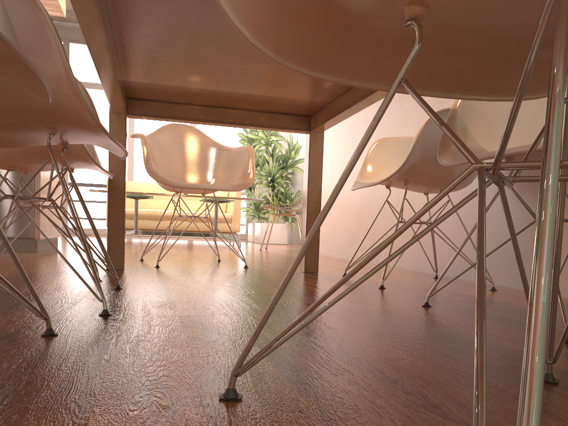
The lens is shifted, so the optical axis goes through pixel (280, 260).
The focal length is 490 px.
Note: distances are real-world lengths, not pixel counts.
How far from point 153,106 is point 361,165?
1032mm

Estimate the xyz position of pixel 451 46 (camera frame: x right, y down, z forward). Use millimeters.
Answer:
(203, -253, 578)

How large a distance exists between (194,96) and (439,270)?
156 centimetres

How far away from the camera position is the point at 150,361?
0.76 metres

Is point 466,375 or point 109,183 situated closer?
point 466,375

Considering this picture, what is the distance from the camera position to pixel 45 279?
179 cm

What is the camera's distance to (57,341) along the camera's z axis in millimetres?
866

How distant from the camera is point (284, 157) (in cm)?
708

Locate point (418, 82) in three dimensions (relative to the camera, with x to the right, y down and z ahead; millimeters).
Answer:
(186, -240, 661)

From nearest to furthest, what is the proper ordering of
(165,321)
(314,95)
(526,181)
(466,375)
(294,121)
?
(526,181) < (466,375) < (165,321) < (314,95) < (294,121)

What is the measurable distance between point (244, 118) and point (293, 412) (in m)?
1.99

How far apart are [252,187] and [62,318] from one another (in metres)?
7.12

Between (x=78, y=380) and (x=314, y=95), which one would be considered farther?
(x=314, y=95)

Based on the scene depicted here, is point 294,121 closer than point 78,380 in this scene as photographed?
No

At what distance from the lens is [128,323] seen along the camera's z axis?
41.6 inches

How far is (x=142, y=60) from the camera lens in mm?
1704

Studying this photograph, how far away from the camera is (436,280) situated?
236 cm

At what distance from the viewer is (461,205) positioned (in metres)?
0.51

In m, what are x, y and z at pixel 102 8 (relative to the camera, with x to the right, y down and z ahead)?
(-0.43, -0.61, 1.19)

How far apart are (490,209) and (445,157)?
3.21ft

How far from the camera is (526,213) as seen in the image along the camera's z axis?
206 centimetres

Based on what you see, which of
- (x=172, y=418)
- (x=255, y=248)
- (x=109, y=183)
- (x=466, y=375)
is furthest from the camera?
(x=255, y=248)

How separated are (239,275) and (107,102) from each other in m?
6.93
